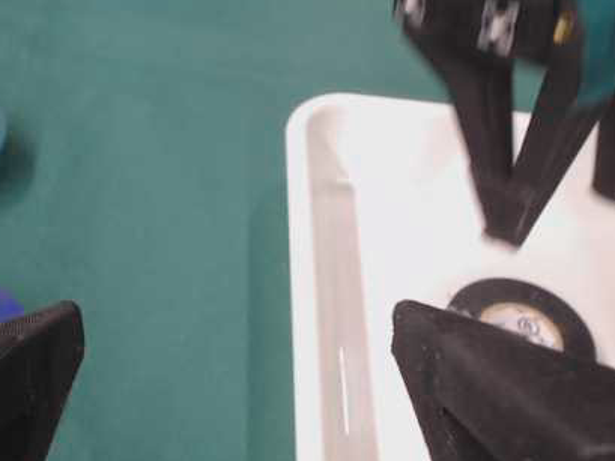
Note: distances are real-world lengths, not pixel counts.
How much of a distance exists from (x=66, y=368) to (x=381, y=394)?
10.93 inches

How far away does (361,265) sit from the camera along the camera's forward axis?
454 mm

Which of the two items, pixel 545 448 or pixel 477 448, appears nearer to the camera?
pixel 545 448

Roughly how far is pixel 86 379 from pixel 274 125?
18.3 centimetres

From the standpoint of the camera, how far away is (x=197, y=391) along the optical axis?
39.2 cm

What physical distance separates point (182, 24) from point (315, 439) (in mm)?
294

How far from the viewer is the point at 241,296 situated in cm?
43.0

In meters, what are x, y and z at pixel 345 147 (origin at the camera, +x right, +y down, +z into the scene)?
(0.018, -0.040, 0.478)

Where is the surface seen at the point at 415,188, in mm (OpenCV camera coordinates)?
(54, -21, 493)

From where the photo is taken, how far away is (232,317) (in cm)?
42.1

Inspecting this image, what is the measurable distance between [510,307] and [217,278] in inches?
5.07

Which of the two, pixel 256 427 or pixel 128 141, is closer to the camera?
pixel 256 427

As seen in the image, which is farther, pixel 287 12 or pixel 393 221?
pixel 287 12

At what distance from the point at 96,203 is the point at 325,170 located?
11.1 cm

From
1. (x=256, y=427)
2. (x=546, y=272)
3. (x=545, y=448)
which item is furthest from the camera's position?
(x=546, y=272)

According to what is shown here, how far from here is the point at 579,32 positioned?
23.8 centimetres

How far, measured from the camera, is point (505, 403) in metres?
0.106

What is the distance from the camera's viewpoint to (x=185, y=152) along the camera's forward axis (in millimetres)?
484

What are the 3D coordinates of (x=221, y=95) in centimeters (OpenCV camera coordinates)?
(-4.5, -7.1, 51.8)

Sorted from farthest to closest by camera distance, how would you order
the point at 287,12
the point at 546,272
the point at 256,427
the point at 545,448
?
the point at 287,12
the point at 546,272
the point at 256,427
the point at 545,448

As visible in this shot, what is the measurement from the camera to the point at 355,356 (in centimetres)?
41.8

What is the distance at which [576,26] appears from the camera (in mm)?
238

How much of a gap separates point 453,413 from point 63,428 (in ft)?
0.887
